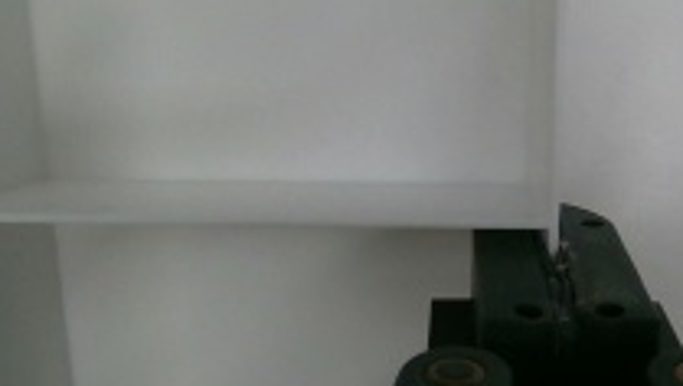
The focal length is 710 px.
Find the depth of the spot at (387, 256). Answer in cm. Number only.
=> 16.0
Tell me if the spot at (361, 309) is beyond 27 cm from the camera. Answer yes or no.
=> no
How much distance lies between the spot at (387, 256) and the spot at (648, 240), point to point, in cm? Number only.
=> 5.9
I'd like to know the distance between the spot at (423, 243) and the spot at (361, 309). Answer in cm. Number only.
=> 2.1
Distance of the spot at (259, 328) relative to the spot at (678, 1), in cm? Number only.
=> 11.6
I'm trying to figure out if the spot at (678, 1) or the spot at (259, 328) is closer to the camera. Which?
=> spot at (678, 1)
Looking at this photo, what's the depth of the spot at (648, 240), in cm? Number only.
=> 15.0
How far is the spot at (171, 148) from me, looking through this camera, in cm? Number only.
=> 16.6
